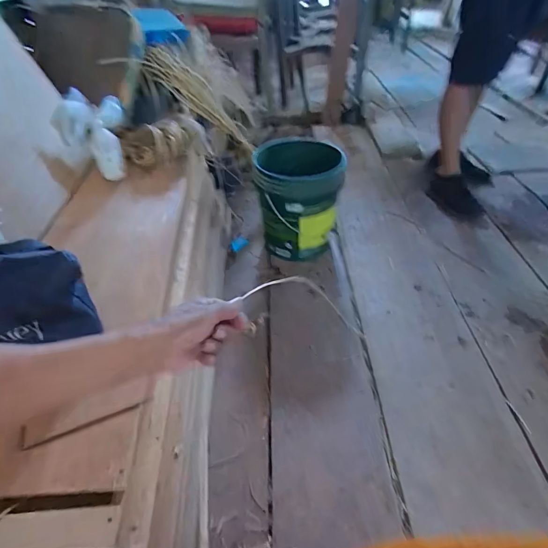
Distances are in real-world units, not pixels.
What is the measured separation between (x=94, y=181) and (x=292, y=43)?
6.559ft

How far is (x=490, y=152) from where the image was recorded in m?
1.895

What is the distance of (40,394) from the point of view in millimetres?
351

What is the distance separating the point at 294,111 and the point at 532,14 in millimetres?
1518

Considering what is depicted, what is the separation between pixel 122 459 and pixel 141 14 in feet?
5.019

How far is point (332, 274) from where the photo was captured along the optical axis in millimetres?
1209

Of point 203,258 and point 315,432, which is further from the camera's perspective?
point 203,258

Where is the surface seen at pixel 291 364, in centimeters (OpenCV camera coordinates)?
(4.7, 24.6, 101.1)

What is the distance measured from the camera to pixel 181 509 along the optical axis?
610 millimetres

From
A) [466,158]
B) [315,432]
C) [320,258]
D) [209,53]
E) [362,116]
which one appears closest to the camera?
[315,432]

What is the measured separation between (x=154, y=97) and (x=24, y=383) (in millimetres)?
1110

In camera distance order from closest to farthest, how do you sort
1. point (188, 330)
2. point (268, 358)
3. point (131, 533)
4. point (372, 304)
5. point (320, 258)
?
point (188, 330) → point (131, 533) → point (268, 358) → point (372, 304) → point (320, 258)

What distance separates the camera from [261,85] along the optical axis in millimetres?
2629

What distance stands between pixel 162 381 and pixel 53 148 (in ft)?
2.542

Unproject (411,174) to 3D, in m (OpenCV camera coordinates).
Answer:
(0.704, -0.508, 1.892)

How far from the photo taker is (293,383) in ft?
3.190

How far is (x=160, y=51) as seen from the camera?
125.5 cm

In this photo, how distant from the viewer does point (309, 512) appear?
2.422ft

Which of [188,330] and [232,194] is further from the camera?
[232,194]

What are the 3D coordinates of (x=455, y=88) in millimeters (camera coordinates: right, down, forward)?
(690, -703, 1406)

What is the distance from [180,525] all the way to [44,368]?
1.314 ft

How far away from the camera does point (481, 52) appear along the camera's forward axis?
1.382 meters

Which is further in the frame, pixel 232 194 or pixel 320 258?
pixel 232 194
